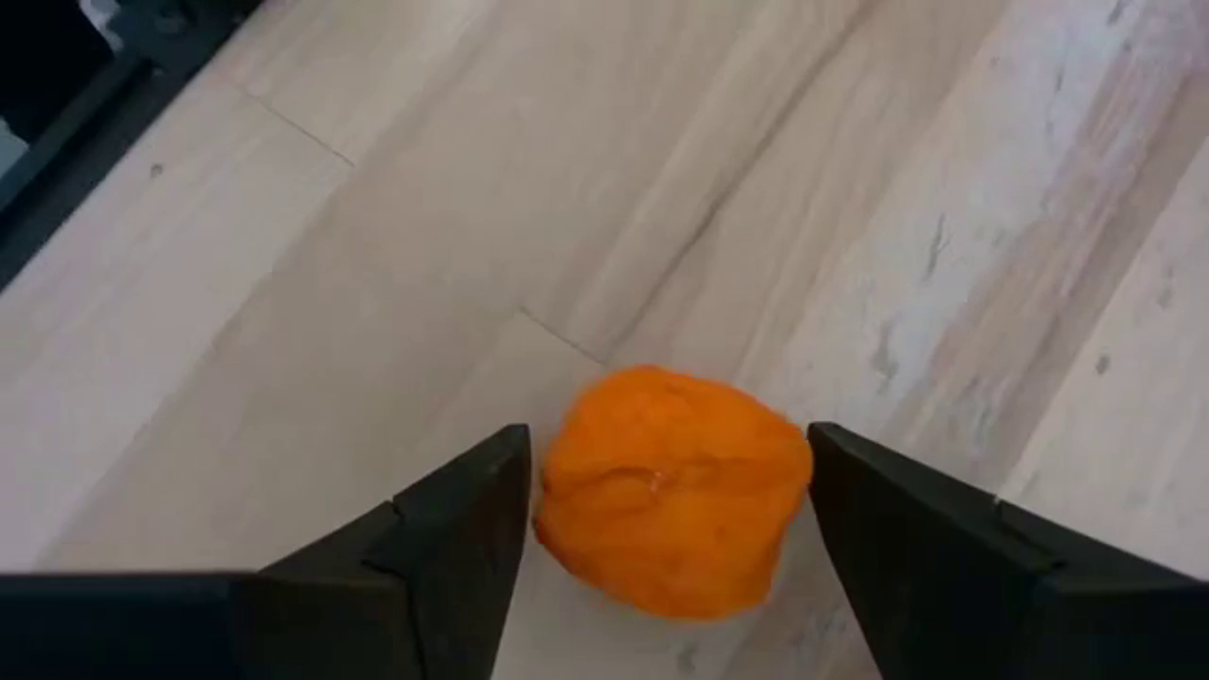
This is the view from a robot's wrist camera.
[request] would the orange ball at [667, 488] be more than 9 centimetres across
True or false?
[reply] false
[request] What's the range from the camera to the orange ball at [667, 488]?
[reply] From the lens, the orange ball at [667, 488] is about 8 centimetres away.
